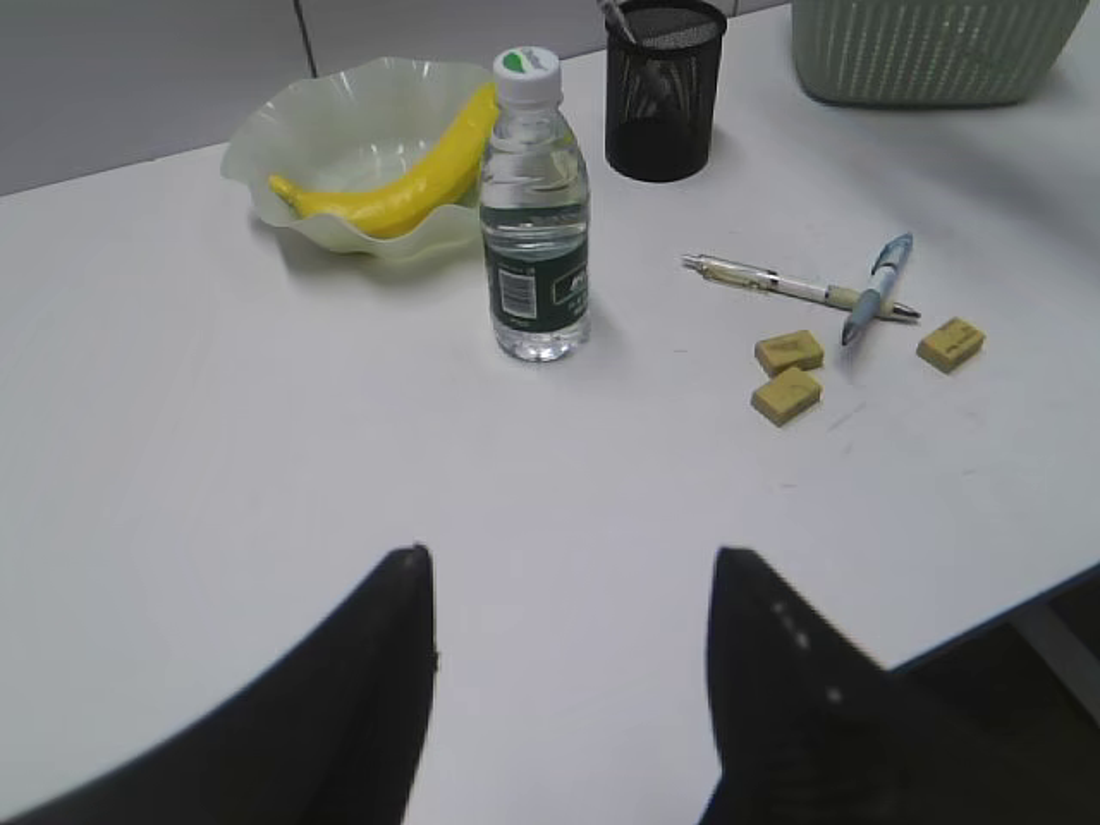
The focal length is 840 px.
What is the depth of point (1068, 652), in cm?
104.8
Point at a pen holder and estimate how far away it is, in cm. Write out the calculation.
Location: (662, 76)
Opposite edges: (608, 89), (716, 91)
Span in the image = sqrt((716 - 608)**2 + (91 - 89)**2) = 108 px
Actual span ~ 7.4 cm
Depth = focal length * actual span / span in the image = 840 * 7.4 / 108 = 57.6 cm
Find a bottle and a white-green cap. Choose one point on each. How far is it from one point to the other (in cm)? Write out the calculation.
Bottle: at (533, 171), depth ~ 40.8 cm
White-green cap: at (528, 69), depth ~ 38.3 cm
Difference in the image plane ~ 3.9 cm
Depth difference = 40.8 - 38.3 = 2.5 cm
Distance = sqrt(difference in the image plane**2 + depth difference**2) = sqrt(3.9**2 + 2.5**2) = 4.6 cm
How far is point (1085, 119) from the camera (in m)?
0.652
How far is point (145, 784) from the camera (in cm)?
6.5
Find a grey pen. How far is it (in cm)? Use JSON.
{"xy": [896, 253], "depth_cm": 54.0}
